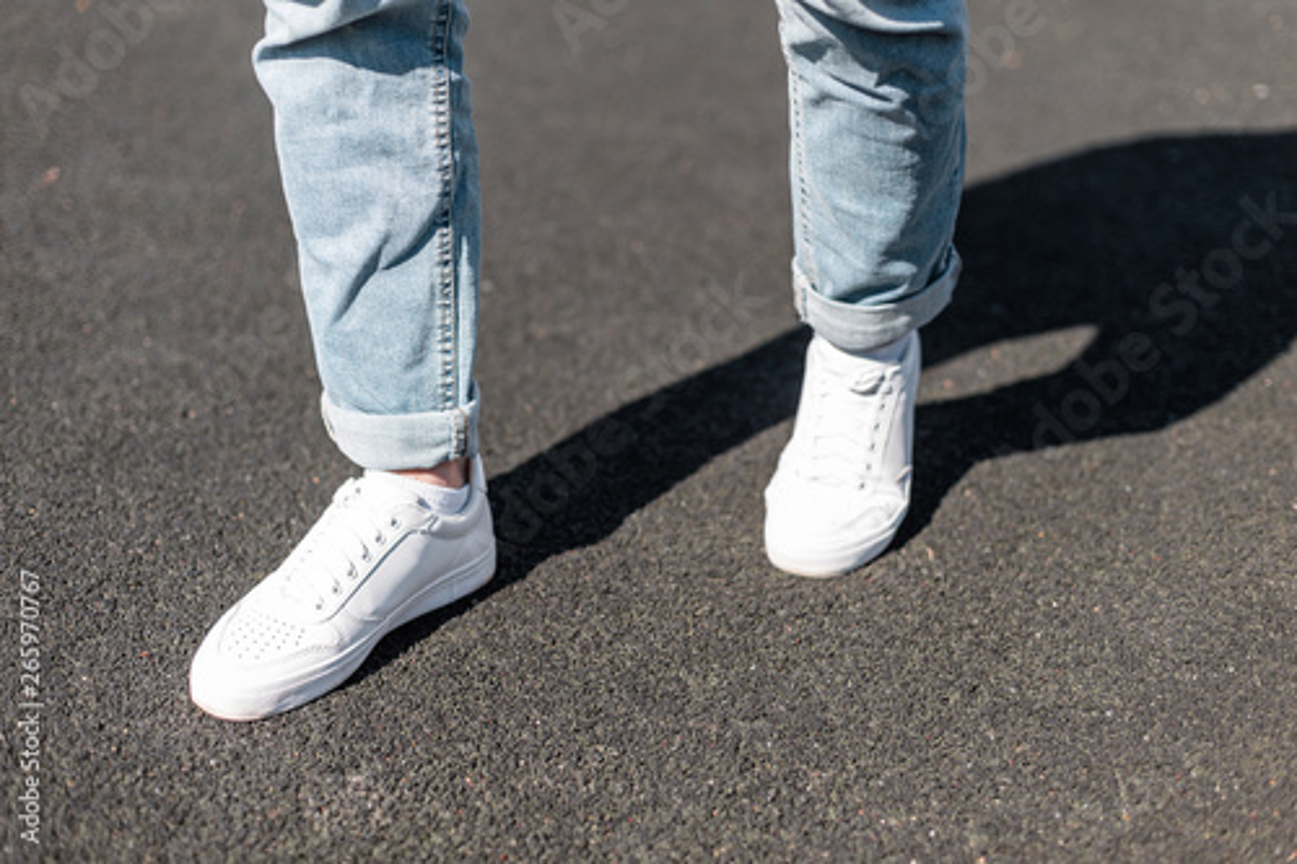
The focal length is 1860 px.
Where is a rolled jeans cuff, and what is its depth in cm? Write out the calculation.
Position in the image: (875, 315)
Endpoints: (802, 320), (950, 297)
Span in the image = √((950 − 802)² + (320 − 297)²) = 150 px
Real span ≈ 12.6 cm
Distance from the camera = focal length × real span / span in the image = 1860 × 12.6 / 150 = 156.2 cm
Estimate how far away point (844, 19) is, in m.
1.41
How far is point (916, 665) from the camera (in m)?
1.53
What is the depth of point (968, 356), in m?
1.91
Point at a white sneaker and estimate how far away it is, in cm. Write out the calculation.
Position in the image: (341, 598)
Endpoints: (195, 701), (483, 494)
Span in the image = √((483 − 195)² + (701 − 494)²) = 355 px
Real span ≈ 28.6 cm
Distance from the camera = focal length × real span / span in the image = 1860 × 28.6 / 355 = 149.8 cm
